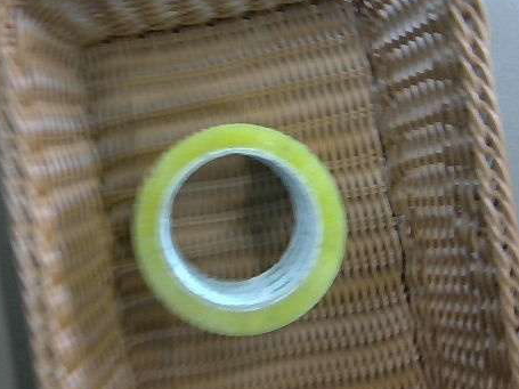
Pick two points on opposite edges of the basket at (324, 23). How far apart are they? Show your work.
Actual size ≈ 25.1 cm
Opposite edges: (11, 223), (502, 142)
Apparent size = sqrt((502 - 11)^2 + (223 - 142)^2) = 498 px
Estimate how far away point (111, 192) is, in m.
0.328
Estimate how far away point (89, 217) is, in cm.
31.6
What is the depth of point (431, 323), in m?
0.311
